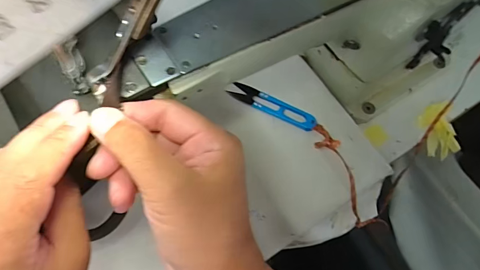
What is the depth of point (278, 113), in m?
0.36
